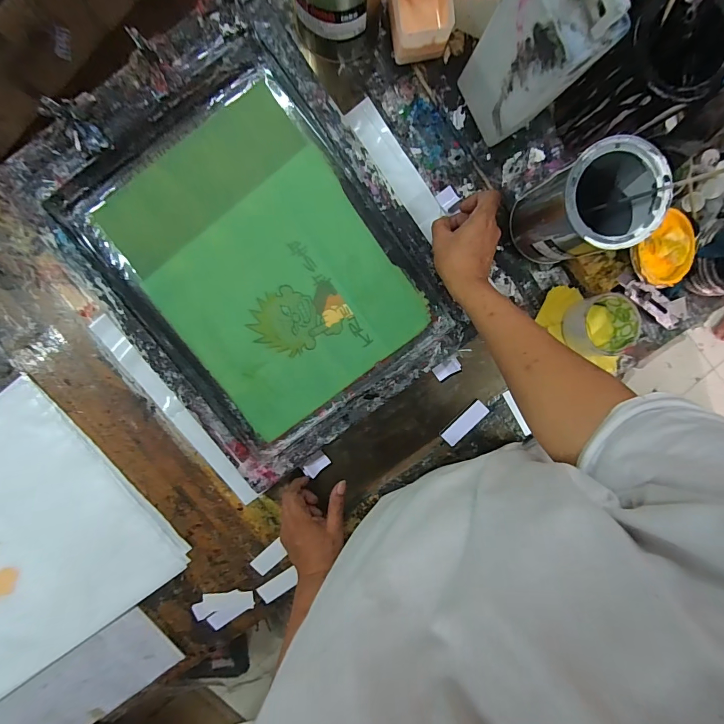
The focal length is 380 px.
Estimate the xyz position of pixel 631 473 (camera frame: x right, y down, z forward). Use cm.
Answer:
(18.9, 7.8, 26.3)

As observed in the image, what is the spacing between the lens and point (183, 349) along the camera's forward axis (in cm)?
53.7

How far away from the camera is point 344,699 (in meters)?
0.210

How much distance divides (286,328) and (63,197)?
1.104ft

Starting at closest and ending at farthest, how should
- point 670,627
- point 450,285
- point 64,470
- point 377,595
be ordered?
1. point 670,627
2. point 377,595
3. point 450,285
4. point 64,470

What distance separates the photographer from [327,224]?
529 mm

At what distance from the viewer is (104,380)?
54.9 centimetres

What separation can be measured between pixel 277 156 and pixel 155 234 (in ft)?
0.657

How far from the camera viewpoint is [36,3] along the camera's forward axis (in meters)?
1.166

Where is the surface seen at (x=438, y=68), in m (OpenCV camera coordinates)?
(0.101, -0.390, 0.499)

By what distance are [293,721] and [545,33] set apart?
54.1cm

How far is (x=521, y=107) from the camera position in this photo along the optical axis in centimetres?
40.8

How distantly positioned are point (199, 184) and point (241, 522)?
50.4cm

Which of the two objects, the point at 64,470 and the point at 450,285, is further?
the point at 64,470

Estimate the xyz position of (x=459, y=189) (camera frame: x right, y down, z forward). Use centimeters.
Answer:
(13.8, -24.5, 53.1)

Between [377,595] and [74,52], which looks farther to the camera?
[74,52]

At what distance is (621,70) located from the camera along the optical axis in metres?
0.389

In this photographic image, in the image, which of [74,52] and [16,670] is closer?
[16,670]

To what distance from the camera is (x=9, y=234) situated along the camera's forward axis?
522 millimetres

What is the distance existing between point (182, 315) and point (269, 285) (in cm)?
12.9

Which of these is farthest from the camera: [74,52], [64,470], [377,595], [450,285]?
[74,52]

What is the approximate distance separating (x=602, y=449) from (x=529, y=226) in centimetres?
34.1

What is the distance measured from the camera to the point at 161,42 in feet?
1.607
